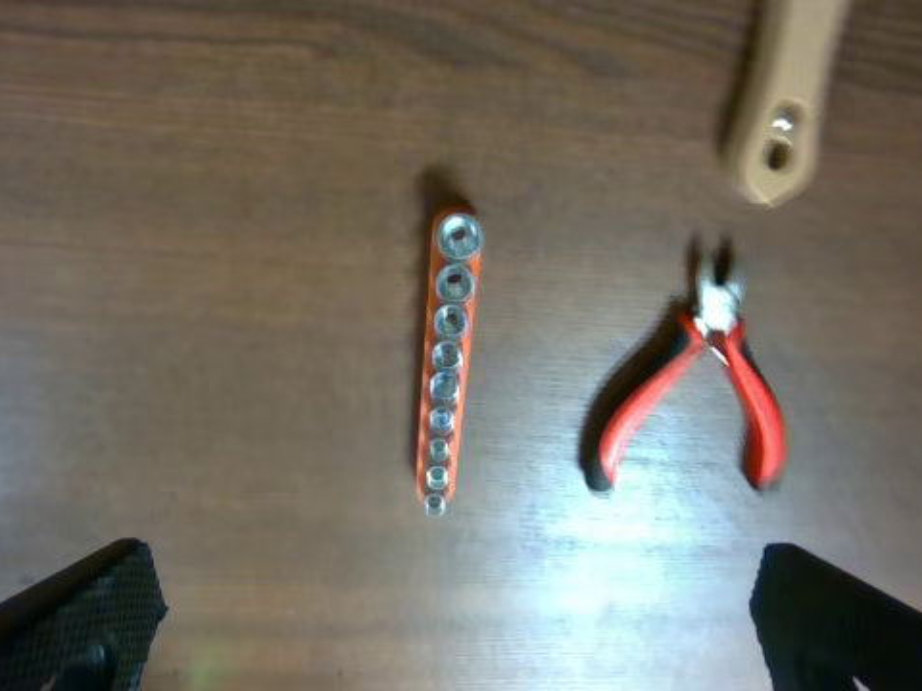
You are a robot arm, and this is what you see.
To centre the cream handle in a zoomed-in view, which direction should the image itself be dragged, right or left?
left

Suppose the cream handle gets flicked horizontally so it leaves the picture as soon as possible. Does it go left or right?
right

